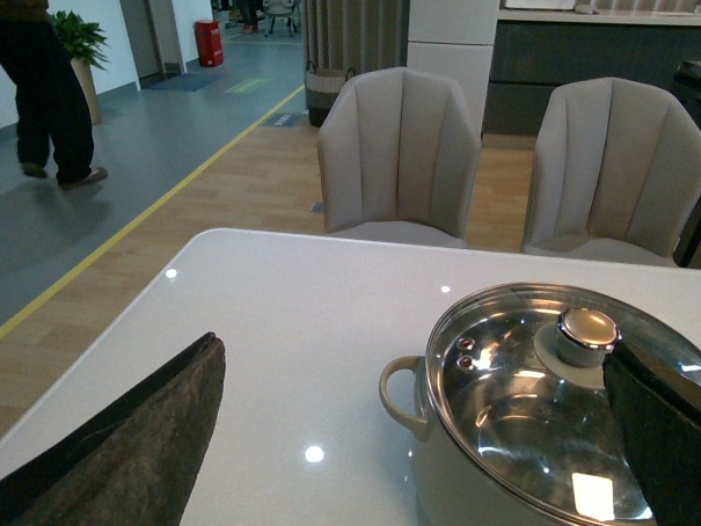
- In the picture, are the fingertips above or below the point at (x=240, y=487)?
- above
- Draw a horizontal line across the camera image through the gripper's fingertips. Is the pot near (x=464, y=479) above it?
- no
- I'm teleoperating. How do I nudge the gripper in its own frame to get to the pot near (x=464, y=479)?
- right by 5.6 cm / down by 22.3 cm / forward by 12.1 cm
